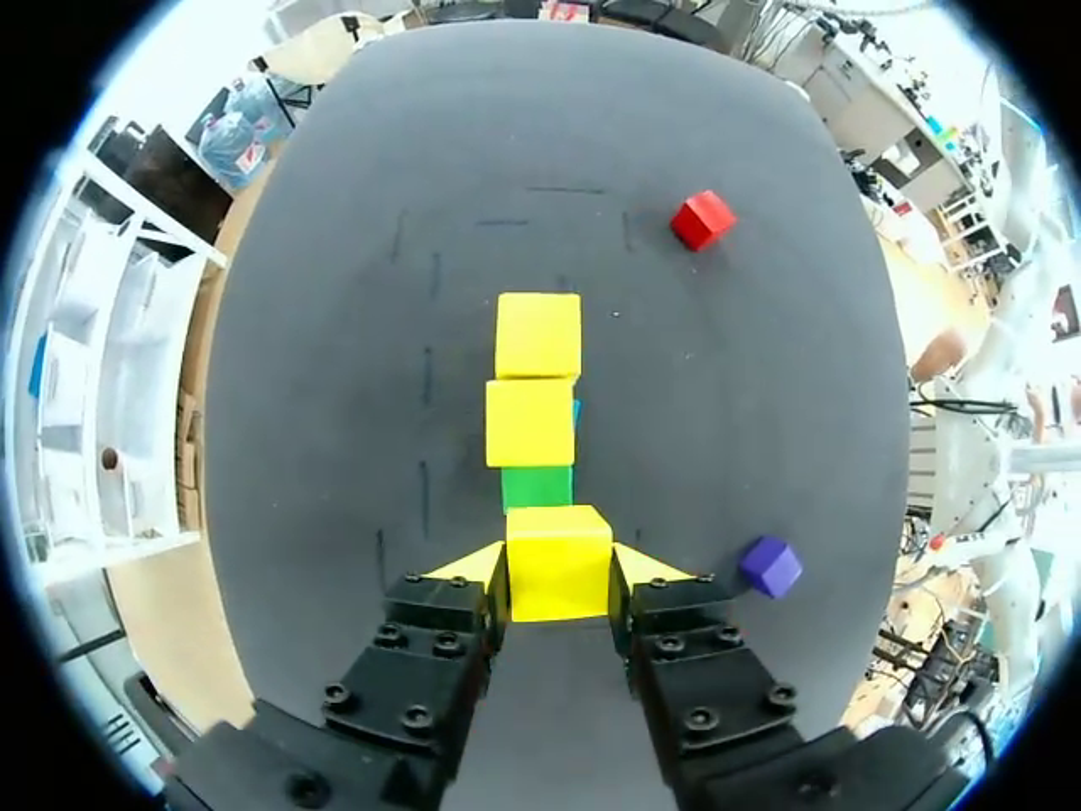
Measure the width of the yellow cube near (537, 325) from the image.
Answer: around 3.0 centimeters
Guess how far the yellow cube near (537, 325) is from the lens.
Answer: around 12.5 centimeters
Which sits in front relative to the camera, the green cube near (527, 485) or the purple cube near (771, 565)?
Answer: the green cube
